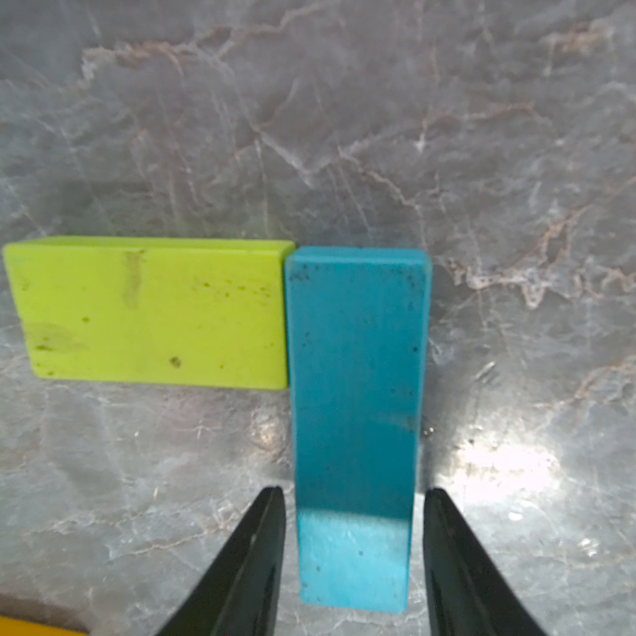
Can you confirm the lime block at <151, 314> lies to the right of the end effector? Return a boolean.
False
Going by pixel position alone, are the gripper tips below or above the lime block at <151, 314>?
Below
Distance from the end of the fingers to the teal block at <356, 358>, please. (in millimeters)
46 millimeters
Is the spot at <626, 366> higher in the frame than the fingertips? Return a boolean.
True
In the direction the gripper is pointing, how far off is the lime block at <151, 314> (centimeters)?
0.5 centimeters
